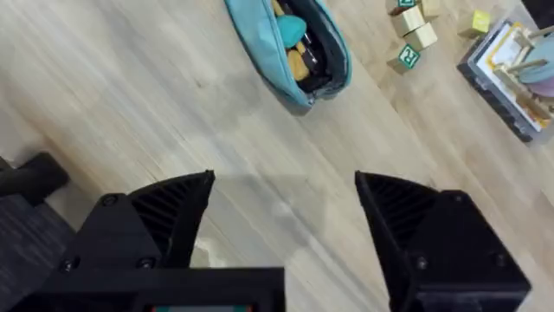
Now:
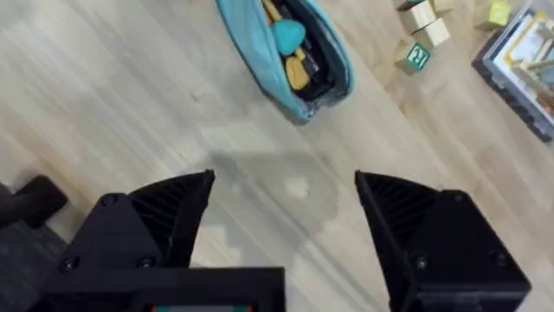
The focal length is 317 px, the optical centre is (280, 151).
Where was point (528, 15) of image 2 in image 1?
[506, 24]
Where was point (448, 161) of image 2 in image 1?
[437, 156]
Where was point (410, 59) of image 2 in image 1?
[402, 58]
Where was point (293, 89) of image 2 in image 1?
[295, 79]
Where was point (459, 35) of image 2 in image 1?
[445, 40]
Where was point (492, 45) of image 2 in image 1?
[475, 50]
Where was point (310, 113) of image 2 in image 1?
[310, 101]
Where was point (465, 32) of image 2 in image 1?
[450, 37]
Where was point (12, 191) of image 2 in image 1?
[13, 166]
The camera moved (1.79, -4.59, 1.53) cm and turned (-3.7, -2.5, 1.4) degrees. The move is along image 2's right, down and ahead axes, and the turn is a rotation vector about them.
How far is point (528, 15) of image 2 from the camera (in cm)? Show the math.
In image 1: (506, 24)
Lens distortion: small
With the camera's turn undone = (506, 24) rotated by (3.7, 2.5, -1.4) degrees = (531, -11)
Shift in y = -11 - 15 = -26 px
Pixels from centre = -11 - 151 = -162 px
Depth = (focal length · move down - pixels from centre · move ahead) / shift = (317 · (-4.59) - (-162) · 1.53) / (-26) = (-1455.03 - (-247.86)) / (-26) = -1207.17 / (-26) = 46.4 cm
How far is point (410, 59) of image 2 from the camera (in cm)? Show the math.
In image 1: (402, 58)
Lens distortion: small
With the camera's turn undone = (402, 58) rotated by (3.7, 2.5, -1.4) degrees = (418, 30)
Shift in y = 30 - 59 = -29 px
Pixels from centre = 30 - 151 = -121 px
Depth = (focal length · move down - pixels from centre · move ahead) / shift = (317 · (-4.59) - (-121) · 1.53) / (-29) = (-1455.03 - (-185.13)) / (-29) = -1269.9 / (-29) = 43.8 cm
